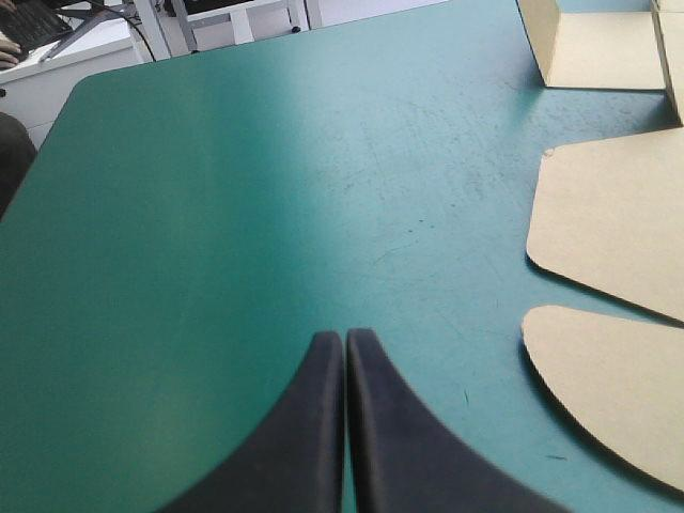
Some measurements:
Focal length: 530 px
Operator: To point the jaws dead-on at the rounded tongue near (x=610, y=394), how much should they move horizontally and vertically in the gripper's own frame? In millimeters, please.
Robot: You'd move 144 mm to the right and 109 mm down.
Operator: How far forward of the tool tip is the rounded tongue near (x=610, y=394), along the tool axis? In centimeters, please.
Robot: Approximately 13.0 cm.
